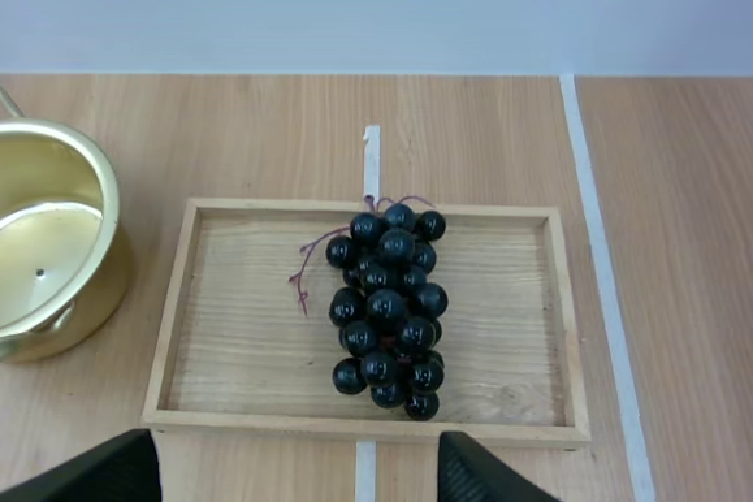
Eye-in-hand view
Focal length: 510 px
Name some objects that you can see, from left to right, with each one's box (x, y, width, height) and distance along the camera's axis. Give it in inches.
wooden tray: [143, 199, 447, 250], 13.0 in
black grape bunch: [325, 203, 124, 218], 10.9 in

